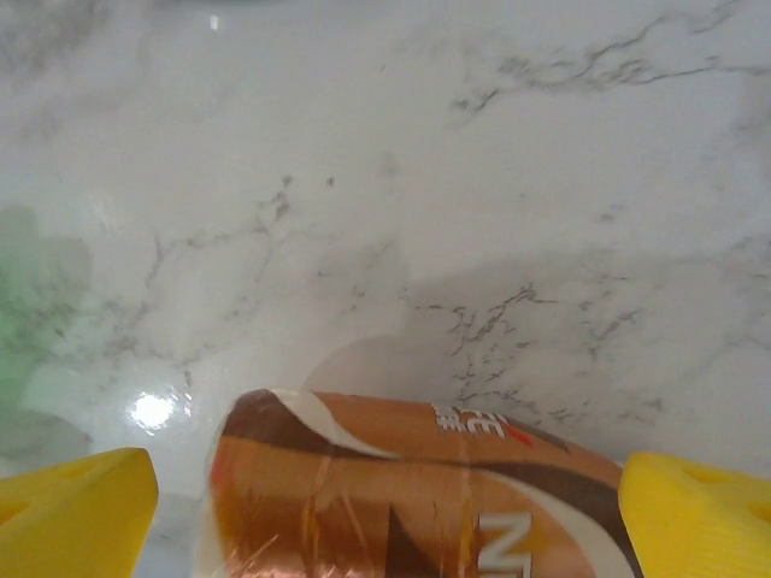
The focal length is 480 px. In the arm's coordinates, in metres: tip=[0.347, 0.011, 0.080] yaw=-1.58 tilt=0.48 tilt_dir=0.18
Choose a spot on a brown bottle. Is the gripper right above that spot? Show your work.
Brown bottle: at (408, 507)
Going straight down, the gripper lands at: (392, 462)
Error right in the image ≈ 0.004 m
Error up in the image ≈ -0.008 m
Image right, in the arm's axes = (cos(yaw), sin(yaw)) = (cos(-1.58), sin(-1.58)) = (-0.009, -1.000)
Image up, in the arm's axes = (-sin(yaw), cos(yaw)) = (1.000, -0.009)
Move = error right × image right + error up × image up = 0.004 × (-0.009, -1.000) + (-0.008) × (1.000, -0.009) = (-0.008, -0.004) m
New position = tip + move = (0.347, 0.011) + (-0.008, -0.004) = (0.339, 0.007) m
Distance to move = √((-0.008)² + (-0.004)²) = 0.009 m
Lined up (within 0.02 m)? 0.009 < 0.02, so yes
